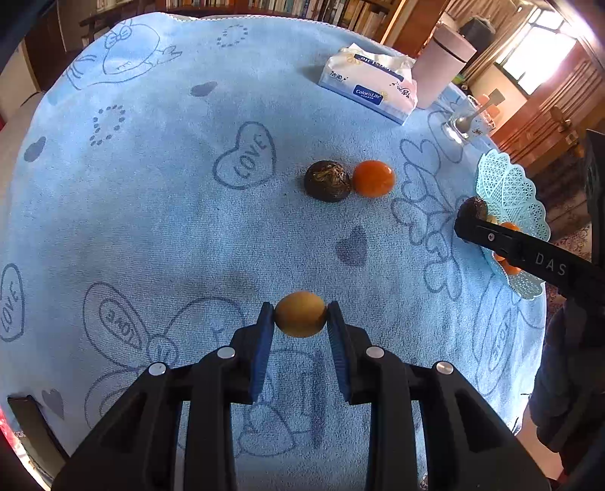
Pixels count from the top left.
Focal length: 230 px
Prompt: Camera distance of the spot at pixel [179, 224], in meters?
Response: ~0.169 meters

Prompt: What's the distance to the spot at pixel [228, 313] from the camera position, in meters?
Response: ~0.161 meters

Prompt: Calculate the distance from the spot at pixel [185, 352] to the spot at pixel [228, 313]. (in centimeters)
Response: ~4.6 centimeters

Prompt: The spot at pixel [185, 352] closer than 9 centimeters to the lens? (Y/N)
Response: N

